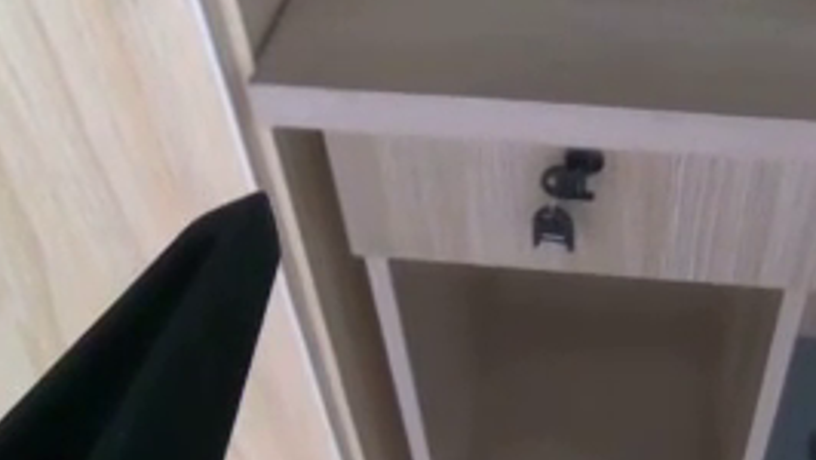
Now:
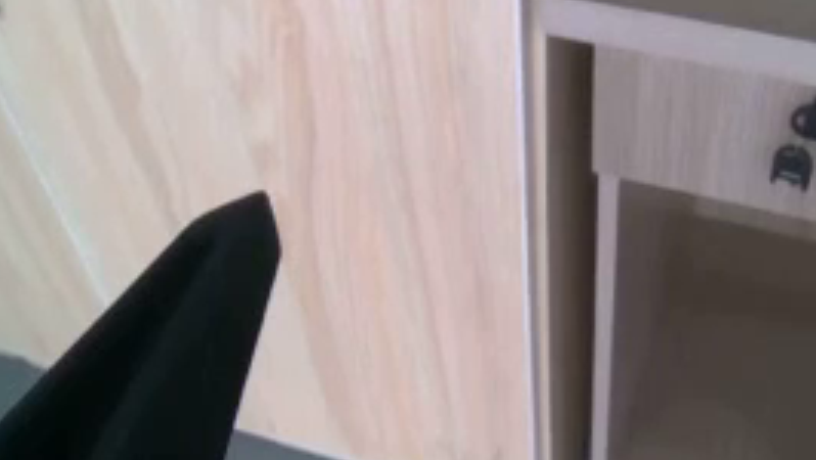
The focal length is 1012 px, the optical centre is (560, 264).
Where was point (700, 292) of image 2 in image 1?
[524, 329]
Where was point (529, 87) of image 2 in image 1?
[262, 178]
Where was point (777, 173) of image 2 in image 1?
[540, 236]
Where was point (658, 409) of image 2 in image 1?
out of view
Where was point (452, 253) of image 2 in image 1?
hidden
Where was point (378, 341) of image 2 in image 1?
hidden
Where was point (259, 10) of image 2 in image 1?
out of view
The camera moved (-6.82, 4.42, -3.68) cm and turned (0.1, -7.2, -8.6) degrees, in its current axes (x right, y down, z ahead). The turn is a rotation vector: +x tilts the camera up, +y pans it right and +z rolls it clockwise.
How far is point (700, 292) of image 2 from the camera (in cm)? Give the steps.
In image 1: (524, 329)
Lens distortion: small
With the camera's turn undone = (524, 329) rotated by (-0.1, 7.2, 8.6) degrees = (641, 334)
Disparity in x = 641 - 700 = -59 px
Pixels from centre = 641 - 560 = 81 px
Depth = (focal length · move right - pixels from centre · move ahead) / disparity = (1012 · (-6.82) - 81 · (-3.68)) / (-59) = (-6901.84 - (-298.08)) / (-59) = -6603.76 / (-59) = 111.9 cm
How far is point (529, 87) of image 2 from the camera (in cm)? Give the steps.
In image 1: (262, 178)
Lens distortion: small
With the camera's turn undone = (262, 178) rotated by (-0.1, 7.2, 8.6) degrees = (411, 149)
Disparity in x = 411 - 529 = -118 px
Pixels from centre = 411 - 560 = -149 px
Depth = (focal length · move right - pixels from centre · move ahead) / disparity = (1012 · (-6.82) - (-149) · (-3.68)) / (-118) = (-6901.84 - 548.32) / (-118) = -7450.16 / (-118) = 63.1 cm
